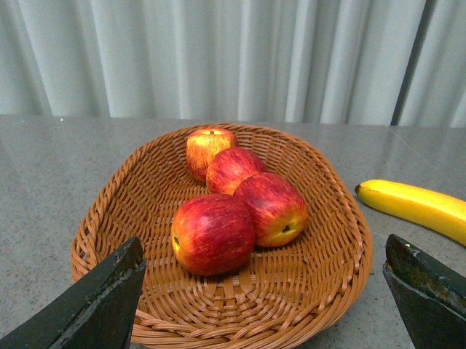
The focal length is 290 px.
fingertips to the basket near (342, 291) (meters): 0.11
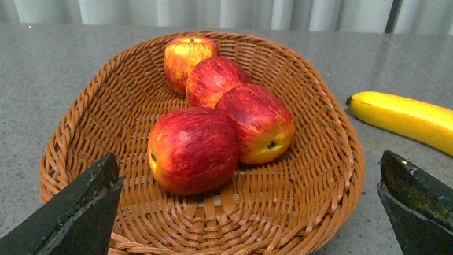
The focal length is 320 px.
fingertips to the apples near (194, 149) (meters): 0.13
